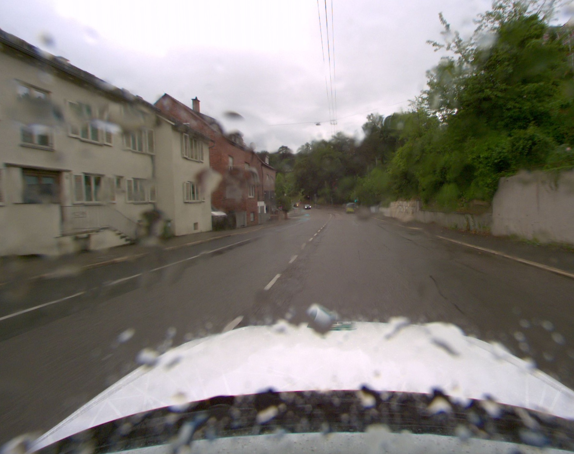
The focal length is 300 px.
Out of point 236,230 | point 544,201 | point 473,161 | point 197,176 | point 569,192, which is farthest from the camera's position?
point 236,230

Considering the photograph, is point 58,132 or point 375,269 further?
point 58,132

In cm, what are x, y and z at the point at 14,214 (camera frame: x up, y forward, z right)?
(45, 1095, -864)

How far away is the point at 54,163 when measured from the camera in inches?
485

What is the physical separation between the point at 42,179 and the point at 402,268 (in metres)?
12.7

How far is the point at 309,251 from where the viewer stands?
1091 centimetres

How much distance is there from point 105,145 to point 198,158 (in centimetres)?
664

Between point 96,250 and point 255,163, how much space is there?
33.1 meters

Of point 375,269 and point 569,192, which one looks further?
point 569,192

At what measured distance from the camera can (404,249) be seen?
10397mm

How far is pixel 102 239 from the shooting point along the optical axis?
12.7 metres

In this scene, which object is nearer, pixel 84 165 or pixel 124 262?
pixel 124 262

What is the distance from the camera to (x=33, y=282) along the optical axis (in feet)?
24.7

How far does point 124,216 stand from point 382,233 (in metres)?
13.9

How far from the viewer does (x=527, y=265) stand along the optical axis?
706cm

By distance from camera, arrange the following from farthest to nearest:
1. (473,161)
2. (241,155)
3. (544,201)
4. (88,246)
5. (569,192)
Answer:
(241,155) → (473,161) → (88,246) → (544,201) → (569,192)

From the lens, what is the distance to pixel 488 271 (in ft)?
22.0

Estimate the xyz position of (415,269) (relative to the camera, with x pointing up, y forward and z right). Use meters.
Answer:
(-1.06, 7.12, 3.22)

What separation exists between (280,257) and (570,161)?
990cm

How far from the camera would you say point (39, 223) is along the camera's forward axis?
1085cm

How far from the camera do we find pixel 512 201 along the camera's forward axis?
11293 millimetres

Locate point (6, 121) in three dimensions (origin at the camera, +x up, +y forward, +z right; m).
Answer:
(3.38, 10.73, -8.84)

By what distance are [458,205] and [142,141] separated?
18.7 meters
